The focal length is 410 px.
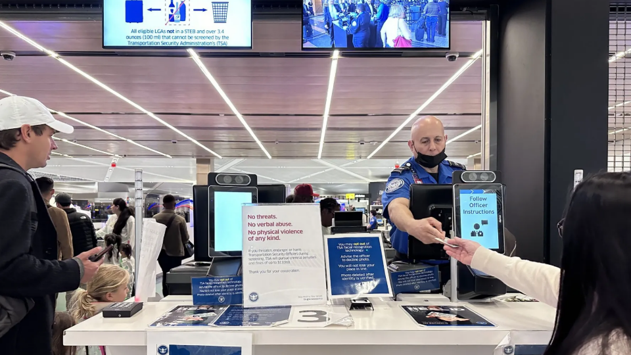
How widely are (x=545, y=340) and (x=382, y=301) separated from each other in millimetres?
568

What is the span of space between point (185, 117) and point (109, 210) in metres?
7.50

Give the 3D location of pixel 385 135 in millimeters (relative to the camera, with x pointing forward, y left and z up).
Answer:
(8406, -1447, 876)

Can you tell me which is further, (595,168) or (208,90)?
(208,90)

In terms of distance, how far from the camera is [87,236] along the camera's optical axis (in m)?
4.71

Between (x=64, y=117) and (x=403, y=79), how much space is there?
557 cm

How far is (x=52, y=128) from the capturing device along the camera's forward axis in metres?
1.67

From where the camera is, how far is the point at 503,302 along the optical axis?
5.37ft

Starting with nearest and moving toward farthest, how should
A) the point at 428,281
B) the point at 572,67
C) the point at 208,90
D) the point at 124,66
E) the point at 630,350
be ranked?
the point at 630,350 → the point at 428,281 → the point at 572,67 → the point at 124,66 → the point at 208,90

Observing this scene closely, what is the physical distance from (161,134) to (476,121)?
605 centimetres

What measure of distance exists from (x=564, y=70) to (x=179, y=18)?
2341 millimetres

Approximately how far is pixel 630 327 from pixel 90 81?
5418 millimetres

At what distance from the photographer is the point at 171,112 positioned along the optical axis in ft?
21.1

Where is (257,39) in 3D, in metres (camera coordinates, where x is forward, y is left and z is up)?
(3.63, 0.52, 1.23)

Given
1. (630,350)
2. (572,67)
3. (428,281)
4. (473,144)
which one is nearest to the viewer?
(630,350)

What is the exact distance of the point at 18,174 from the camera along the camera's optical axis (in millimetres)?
1429

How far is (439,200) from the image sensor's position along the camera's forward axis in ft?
6.00

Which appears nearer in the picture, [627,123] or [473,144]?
[627,123]

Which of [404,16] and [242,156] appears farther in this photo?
[242,156]

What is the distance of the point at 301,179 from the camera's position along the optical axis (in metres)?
20.5

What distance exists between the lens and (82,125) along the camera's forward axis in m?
7.43

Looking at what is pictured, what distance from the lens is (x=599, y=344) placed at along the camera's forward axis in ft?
2.60

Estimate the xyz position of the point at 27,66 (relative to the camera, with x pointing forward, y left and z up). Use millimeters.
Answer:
(4297, 3039, 1177)
